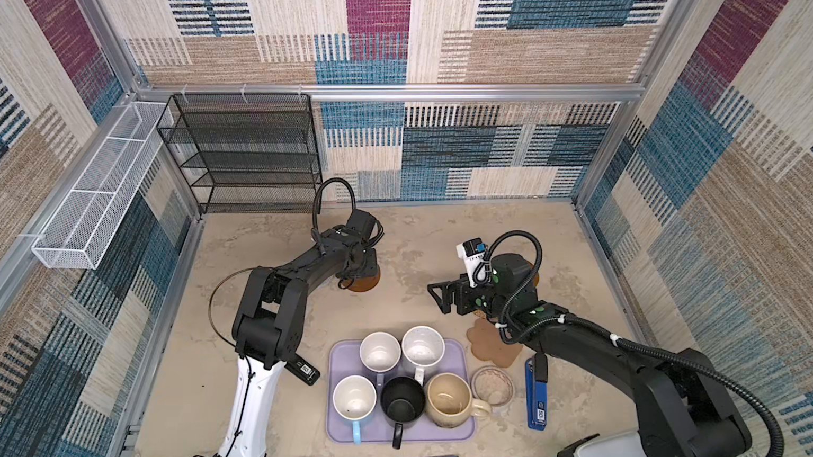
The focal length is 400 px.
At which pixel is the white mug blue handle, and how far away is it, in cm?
(354, 397), 84.9 cm
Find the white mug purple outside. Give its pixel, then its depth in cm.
(380, 351), 89.6 cm
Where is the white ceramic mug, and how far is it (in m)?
(423, 346), 0.913 m
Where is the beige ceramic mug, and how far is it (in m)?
(449, 402), 0.848 m
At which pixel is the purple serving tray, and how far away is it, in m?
(343, 359), 0.912 m
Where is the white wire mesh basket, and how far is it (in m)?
(130, 140), 0.895 m
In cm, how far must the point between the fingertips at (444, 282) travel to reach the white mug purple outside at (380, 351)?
21.1
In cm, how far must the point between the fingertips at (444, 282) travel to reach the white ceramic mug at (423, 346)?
15.4
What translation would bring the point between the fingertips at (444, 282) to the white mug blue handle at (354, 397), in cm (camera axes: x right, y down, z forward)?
-19.8, 23.9, -4.5
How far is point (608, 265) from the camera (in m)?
1.130
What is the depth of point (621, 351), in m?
0.517
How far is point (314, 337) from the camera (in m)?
0.965
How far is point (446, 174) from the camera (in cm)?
119.1
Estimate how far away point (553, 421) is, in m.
0.835
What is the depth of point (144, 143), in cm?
82.2
